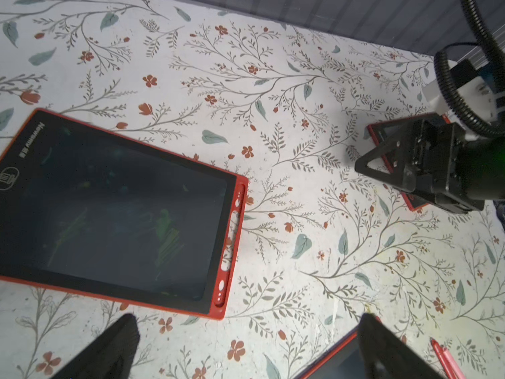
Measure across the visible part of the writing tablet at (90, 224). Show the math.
Actual size ≈ 14.4 cm
Endpoints: (78, 292), (108, 131)
Size in the image = √((108 - 78)² + (292 - 131)²) = 164 px
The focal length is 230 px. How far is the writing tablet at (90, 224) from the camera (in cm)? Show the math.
Distance = focal length · actual size / size in the image = 230 · 14.4 / 164 = 20.2 cm
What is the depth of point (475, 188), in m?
0.211
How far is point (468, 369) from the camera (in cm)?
27.6
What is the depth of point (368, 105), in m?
0.387
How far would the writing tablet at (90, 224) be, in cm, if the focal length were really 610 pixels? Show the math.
Distance = focal length · actual size / size in the image = 610 · 14.4 / 164 = 53.6 cm
